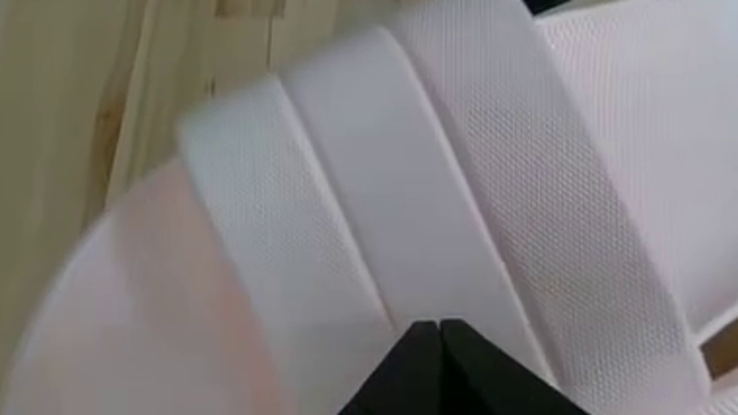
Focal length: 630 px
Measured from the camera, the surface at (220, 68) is thirty-eight centimetres away.
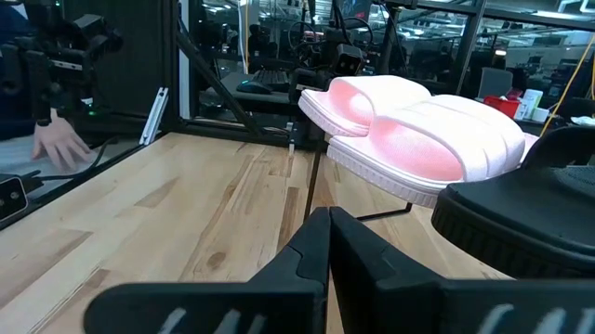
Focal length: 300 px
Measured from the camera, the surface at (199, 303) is four centimetres away.
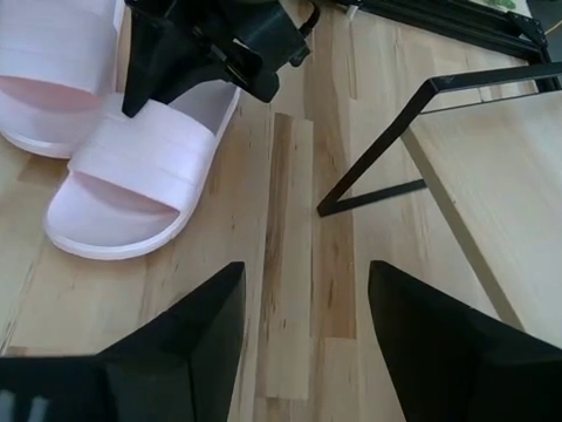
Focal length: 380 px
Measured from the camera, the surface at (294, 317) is thirty-two centimetres away.
